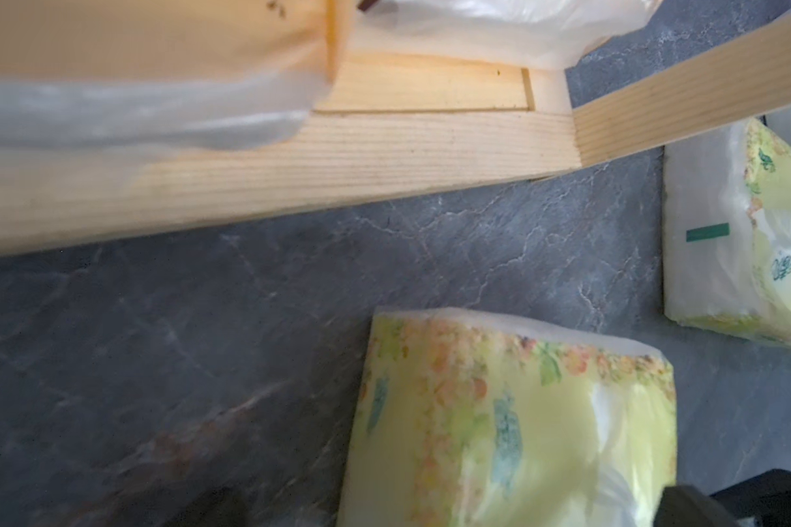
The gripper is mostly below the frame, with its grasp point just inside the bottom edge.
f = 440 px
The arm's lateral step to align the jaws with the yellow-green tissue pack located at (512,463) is 1.5 centimeters right.
